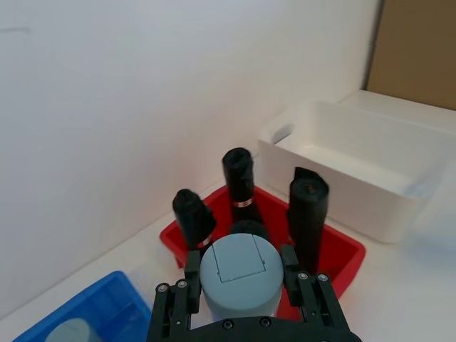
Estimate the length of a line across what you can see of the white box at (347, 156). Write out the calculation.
Real size ≈ 30.2 cm
Opposite edges: (271, 122), (431, 195)
Size in pixels = √((431 − 271)² + (195 − 122)²) = 176 px
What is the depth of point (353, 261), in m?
0.347
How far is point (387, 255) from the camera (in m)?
0.428
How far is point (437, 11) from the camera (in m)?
0.673
